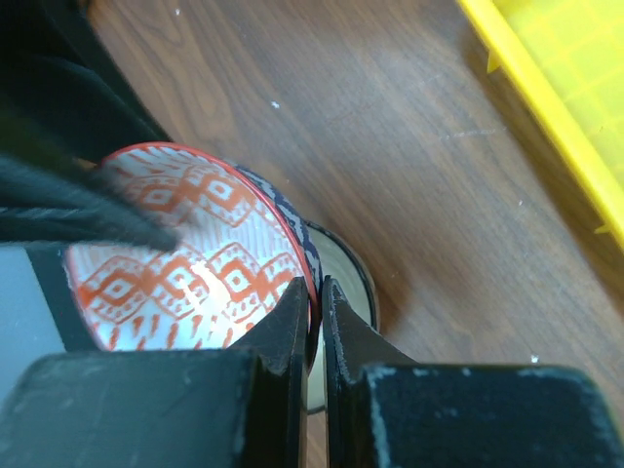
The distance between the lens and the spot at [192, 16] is 36.1 centimetres.
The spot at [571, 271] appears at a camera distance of 24.6 centimetres.
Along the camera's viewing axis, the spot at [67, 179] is 12.1 centimetres out.
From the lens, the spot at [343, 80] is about 30.5 centimetres away.
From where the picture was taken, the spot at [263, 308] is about 18.6 centimetres away.
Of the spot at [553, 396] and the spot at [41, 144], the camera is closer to the spot at [553, 396].
